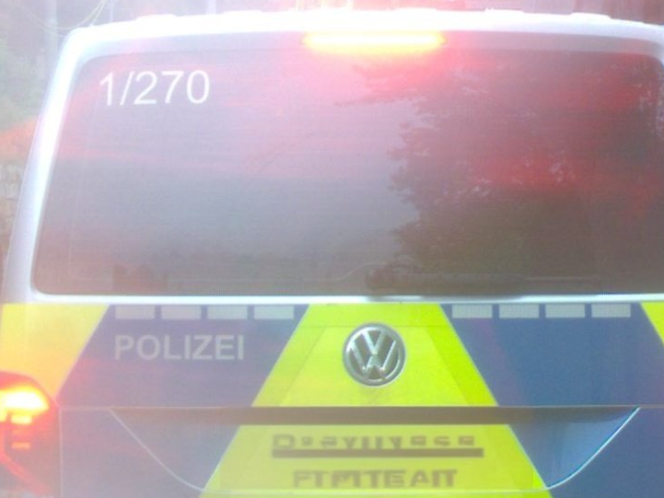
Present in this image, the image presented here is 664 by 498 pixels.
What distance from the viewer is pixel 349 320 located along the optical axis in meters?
6.98

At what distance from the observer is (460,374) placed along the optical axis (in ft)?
23.0

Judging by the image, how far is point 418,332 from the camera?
6.97 meters

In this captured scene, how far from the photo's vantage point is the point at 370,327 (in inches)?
275

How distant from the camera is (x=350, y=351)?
6999 millimetres
